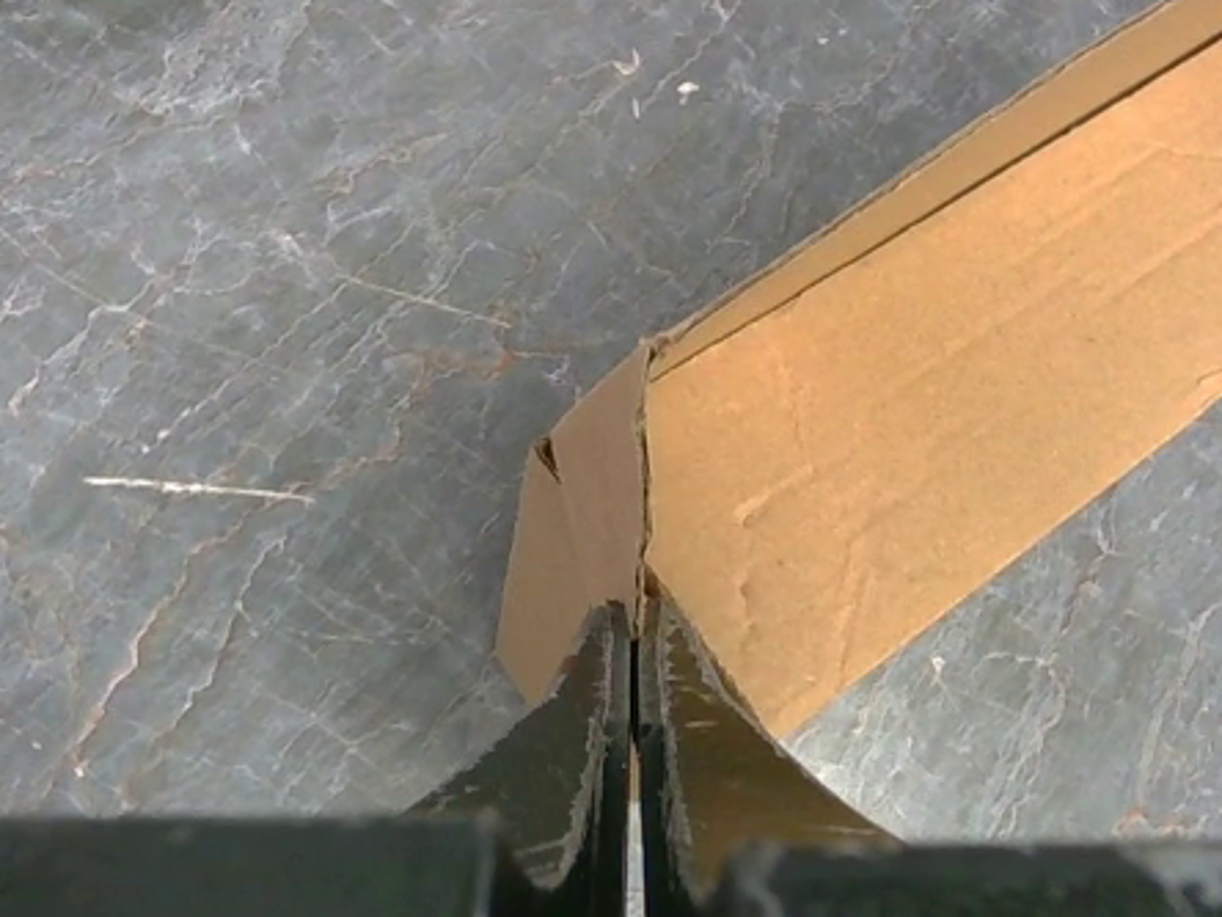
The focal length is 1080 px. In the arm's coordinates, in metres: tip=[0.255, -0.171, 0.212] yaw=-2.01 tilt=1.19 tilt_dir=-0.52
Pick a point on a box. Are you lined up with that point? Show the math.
Box: at (851, 439)
Where the gripper would land if it went straight down: (522, 736)
Gap right in the image ≈ 0.042 m
Gap up in the image ≈ 0.038 m
Image right, in the arm's axes = (cos(yaw), sin(yaw)) = (cos(-2.01), sin(-2.01)) = (-0.425, -0.905)
Image up, in the arm's axes = (-sin(yaw), cos(yaw)) = (0.905, -0.425)
Move = gap right * image right + gap up * image up = 0.042 * (-0.425, -0.905) + 0.038 * (0.905, -0.425) = (0.017, -0.054) m
Goal = tip + move = (0.255, -0.171) + (0.017, -0.054) = (0.272, -0.225) m
Distance to move = sqrt(0.017^2 + (-0.054)^2) = 0.057 m
Lined up (within 0.02 m)? 0.057 >= 0.02, so no
